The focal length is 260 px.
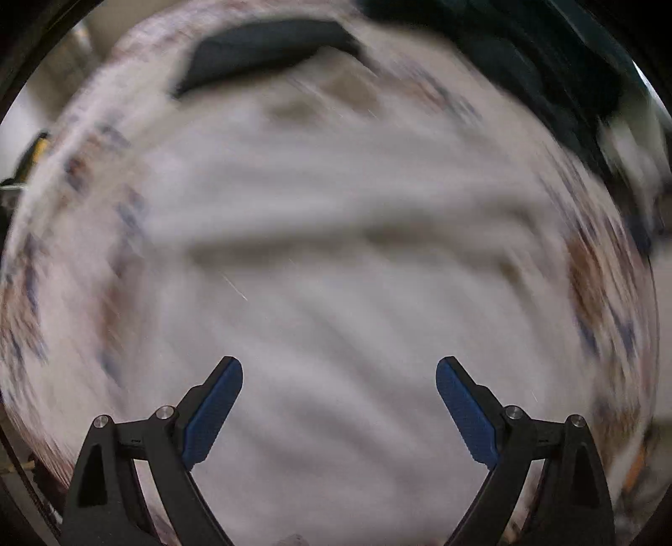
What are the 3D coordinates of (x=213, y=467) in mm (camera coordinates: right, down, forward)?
(-126, 181, 185)

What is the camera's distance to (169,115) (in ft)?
0.90

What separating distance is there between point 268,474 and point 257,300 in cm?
17.3

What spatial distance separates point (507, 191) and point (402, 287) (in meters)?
0.24

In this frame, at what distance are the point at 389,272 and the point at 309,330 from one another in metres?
0.10

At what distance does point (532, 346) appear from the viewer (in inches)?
9.91

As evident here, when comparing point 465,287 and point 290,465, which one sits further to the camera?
point 465,287

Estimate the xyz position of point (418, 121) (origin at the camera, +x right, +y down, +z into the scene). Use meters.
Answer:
(0.117, -0.247, 0.313)

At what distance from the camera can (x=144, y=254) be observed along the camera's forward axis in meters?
0.23

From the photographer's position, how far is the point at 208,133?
0.27m

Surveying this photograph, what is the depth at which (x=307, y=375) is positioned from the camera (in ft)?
0.71

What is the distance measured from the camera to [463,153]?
0.31 m

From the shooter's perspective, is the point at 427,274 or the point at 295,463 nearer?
the point at 295,463

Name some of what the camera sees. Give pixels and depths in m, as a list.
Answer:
- white garment [336, 273]: 0.248 m

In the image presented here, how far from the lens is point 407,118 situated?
0.31 meters

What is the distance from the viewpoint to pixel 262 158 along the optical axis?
268mm

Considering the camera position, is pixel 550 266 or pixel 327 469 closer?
pixel 327 469

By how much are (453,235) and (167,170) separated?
367 millimetres
